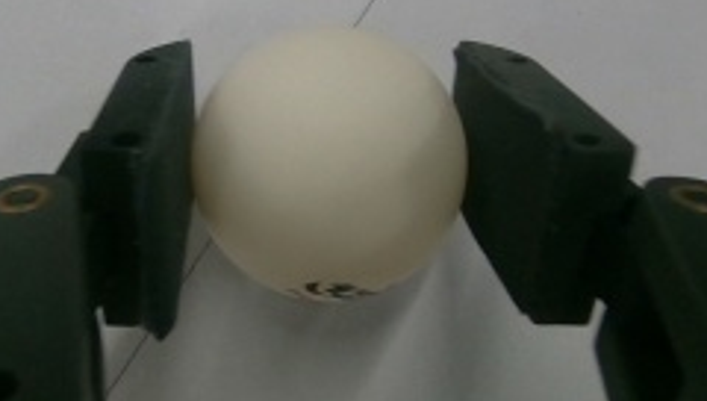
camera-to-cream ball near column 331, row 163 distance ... 84 millimetres
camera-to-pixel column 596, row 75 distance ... 134 millimetres
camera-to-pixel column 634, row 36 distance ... 138 millimetres
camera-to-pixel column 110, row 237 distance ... 77 millimetres
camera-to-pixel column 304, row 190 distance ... 84 millimetres
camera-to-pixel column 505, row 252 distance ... 93 millimetres
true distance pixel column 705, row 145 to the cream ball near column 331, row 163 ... 90 millimetres
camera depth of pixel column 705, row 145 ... 136 millimetres
